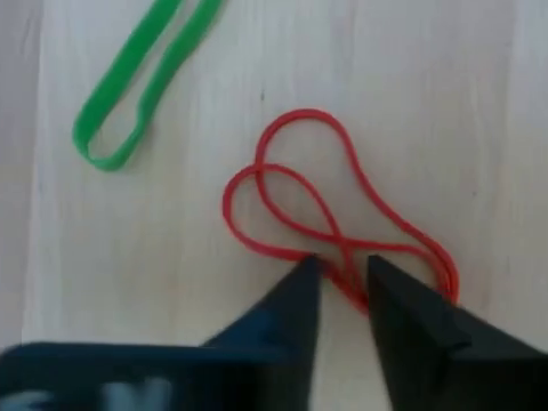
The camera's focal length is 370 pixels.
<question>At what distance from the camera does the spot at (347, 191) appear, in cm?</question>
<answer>Roughly 10.5 cm</answer>
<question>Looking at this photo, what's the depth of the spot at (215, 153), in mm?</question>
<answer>Roughly 108 mm</answer>
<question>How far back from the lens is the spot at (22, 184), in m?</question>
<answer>Roughly 0.114 m</answer>
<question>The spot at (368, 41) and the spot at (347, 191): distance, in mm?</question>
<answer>Roughly 43 mm</answer>
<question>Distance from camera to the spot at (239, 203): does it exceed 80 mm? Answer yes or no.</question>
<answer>Yes</answer>
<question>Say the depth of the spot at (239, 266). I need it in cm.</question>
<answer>Roughly 10.8 cm</answer>
